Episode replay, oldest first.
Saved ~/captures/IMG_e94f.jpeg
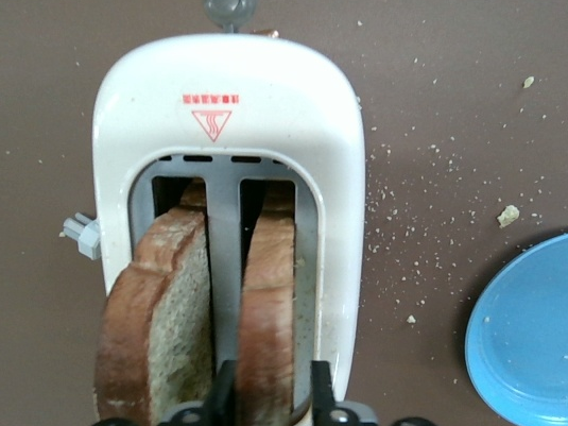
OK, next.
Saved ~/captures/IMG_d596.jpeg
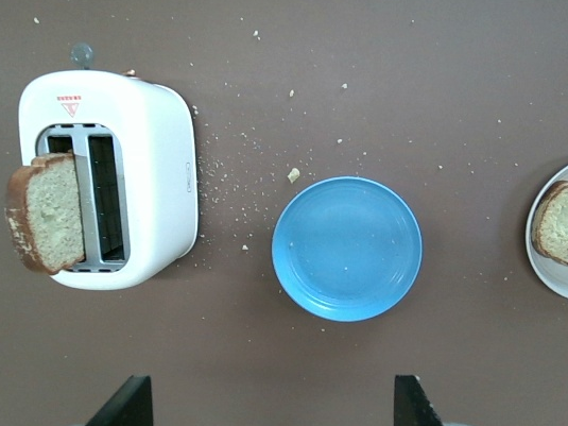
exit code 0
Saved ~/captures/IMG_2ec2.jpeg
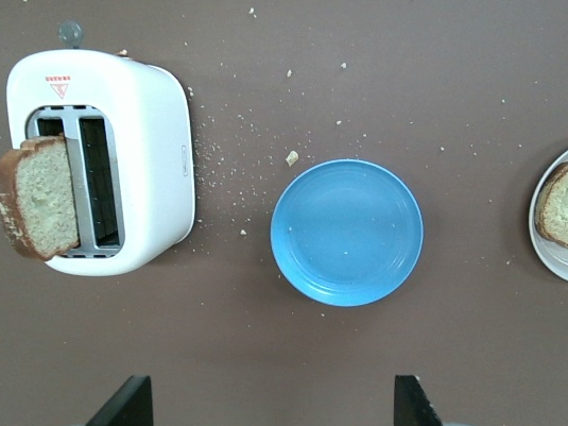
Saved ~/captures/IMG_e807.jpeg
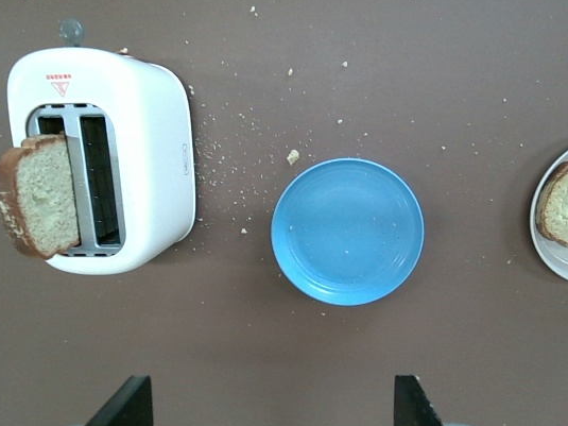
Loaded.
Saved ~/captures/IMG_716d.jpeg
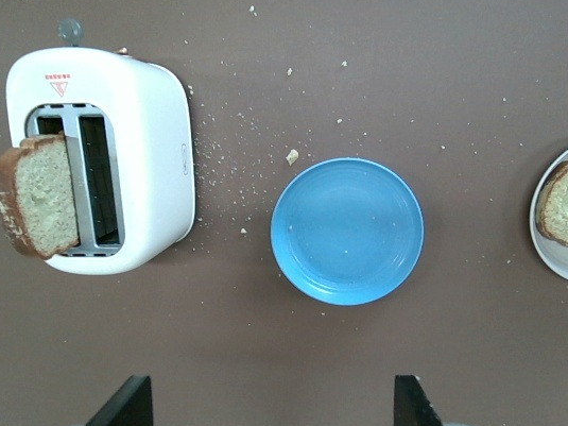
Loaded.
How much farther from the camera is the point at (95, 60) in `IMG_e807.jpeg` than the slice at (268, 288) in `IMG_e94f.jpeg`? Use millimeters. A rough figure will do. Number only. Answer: 243
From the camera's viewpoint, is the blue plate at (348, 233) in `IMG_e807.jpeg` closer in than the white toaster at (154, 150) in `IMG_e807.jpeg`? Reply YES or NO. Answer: NO.
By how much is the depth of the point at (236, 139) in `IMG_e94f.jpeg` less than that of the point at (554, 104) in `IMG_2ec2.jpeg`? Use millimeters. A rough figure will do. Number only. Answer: 320
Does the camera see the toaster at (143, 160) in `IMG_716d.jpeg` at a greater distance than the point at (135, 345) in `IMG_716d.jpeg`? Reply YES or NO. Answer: NO.
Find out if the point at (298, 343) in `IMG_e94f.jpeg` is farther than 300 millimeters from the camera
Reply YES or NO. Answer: NO.
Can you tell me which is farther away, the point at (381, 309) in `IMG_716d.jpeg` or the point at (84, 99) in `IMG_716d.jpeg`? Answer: point at (381, 309) in `IMG_716d.jpeg`
